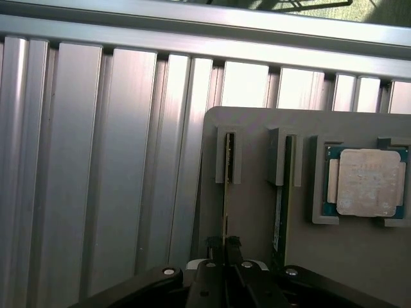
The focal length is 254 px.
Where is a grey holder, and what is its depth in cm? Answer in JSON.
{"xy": [257, 128], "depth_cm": 17.3}
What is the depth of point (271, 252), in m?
0.174
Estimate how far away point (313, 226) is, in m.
0.174
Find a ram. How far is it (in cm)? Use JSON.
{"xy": [226, 192], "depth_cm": 15.8}
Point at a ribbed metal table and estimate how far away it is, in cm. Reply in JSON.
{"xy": [96, 160], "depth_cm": 18.3}
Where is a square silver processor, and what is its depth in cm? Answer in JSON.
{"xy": [366, 183], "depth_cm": 16.0}
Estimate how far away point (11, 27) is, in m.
0.179
